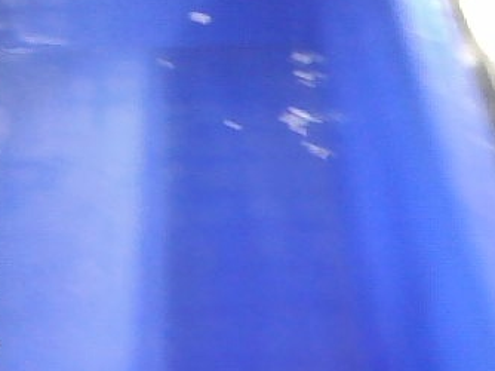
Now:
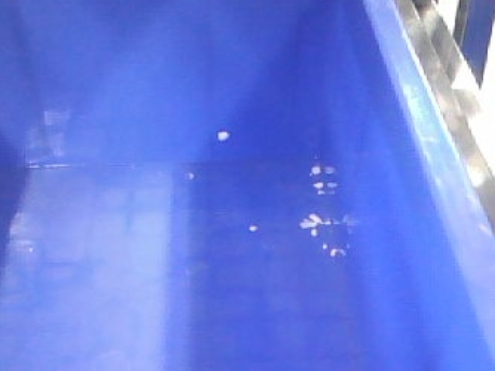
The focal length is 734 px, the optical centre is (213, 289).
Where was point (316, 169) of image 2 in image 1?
[303, 58]
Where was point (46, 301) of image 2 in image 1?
[13, 207]
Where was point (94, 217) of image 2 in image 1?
[62, 111]
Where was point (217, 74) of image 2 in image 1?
out of view
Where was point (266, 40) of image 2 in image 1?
out of view
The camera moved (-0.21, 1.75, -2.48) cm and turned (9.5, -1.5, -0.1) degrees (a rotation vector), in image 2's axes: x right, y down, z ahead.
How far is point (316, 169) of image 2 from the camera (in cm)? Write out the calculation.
In image 1: (303, 58)
Lens distortion: small
With the camera's turn undone = (303, 58) rotated by (-9.5, 1.5, 0.1) degrees = (319, 186)
Parallax in y = 186 − 169 = 17 px
Pixels from centre = 186 − 289 = -103 px
Depth = (focal length × move down − pixels from centre × move ahead) / parallax = (734 × 1.75 − (-103) × (-2.48)) / 17 = (1284.5 − 255.44) / 17 = 1029.06 / 17 = 60.5 cm
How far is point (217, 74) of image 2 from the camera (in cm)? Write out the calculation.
In image 1: out of view, so can't triangulate
Estimated depth ≈ 56.6 cm
